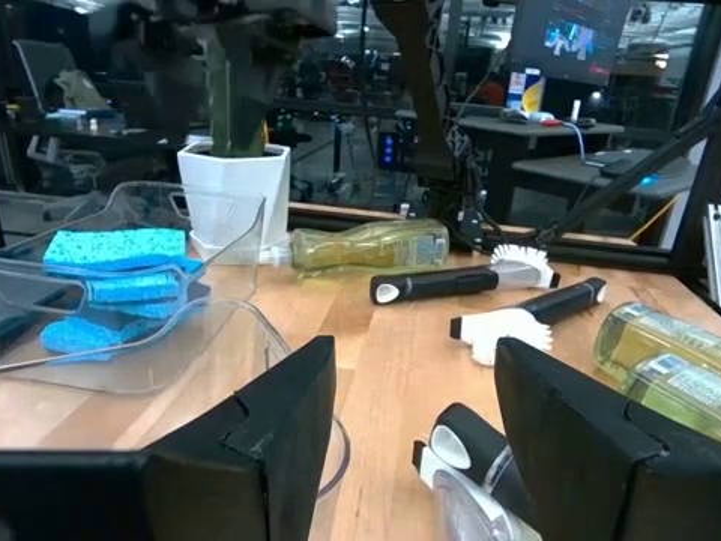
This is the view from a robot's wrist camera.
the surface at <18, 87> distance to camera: 2.809 metres
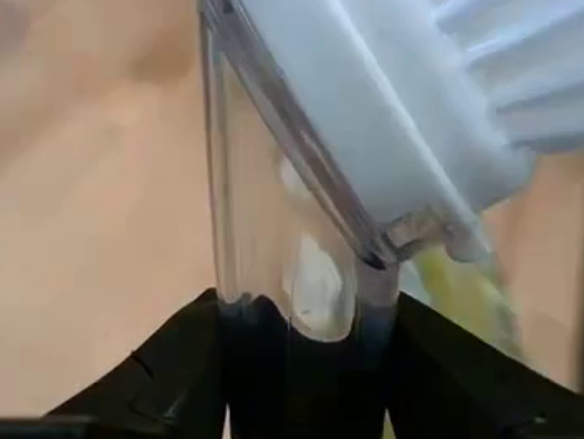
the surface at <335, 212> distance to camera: 0.076 metres
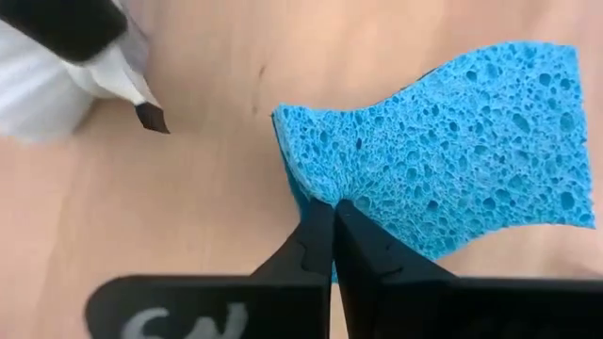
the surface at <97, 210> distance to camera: 0.131 metres
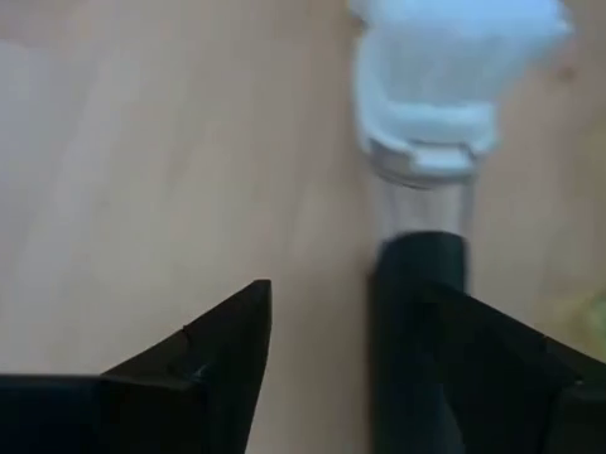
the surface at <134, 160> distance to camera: 0.161 metres
